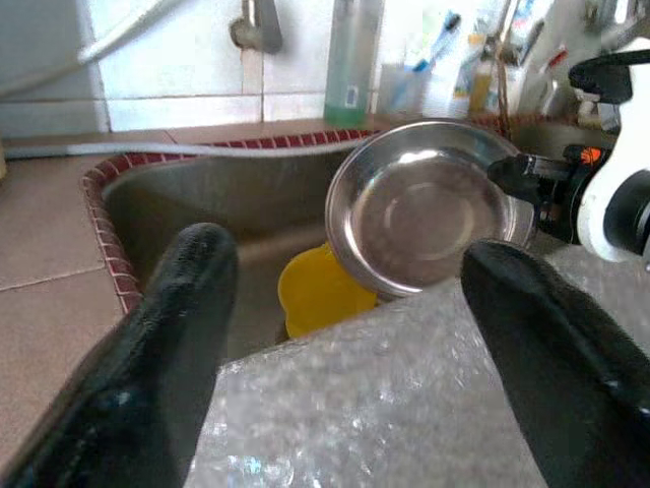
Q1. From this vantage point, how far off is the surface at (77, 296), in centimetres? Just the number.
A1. 23.2

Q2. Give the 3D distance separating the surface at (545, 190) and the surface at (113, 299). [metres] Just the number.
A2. 0.281

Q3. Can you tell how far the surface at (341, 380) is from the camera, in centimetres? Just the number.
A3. 15.8

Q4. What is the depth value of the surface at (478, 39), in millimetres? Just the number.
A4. 608

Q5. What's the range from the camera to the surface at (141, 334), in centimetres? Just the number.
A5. 6.3

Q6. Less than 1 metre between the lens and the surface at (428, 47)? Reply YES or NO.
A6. YES

